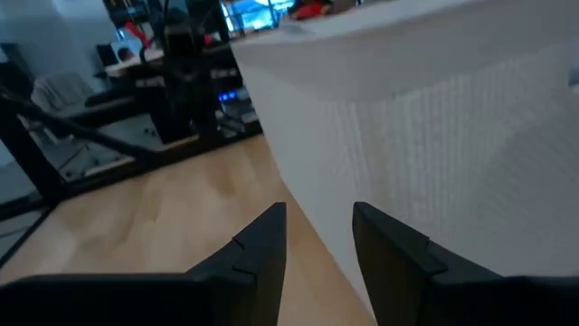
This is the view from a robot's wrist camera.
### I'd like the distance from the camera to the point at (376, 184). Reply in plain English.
Estimated at 0.137 m.

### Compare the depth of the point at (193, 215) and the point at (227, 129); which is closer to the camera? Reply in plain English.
The point at (193, 215) is the nearer one.

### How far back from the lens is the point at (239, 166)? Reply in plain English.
Roughly 0.609 m.

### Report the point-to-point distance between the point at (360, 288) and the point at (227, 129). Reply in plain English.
Looks like 0.571 m.

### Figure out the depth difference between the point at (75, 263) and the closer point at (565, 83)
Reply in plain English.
By about 0.295 m.

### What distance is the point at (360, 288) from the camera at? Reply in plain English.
Its depth is about 0.238 m.

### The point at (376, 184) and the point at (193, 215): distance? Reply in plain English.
About 0.390 m apart.

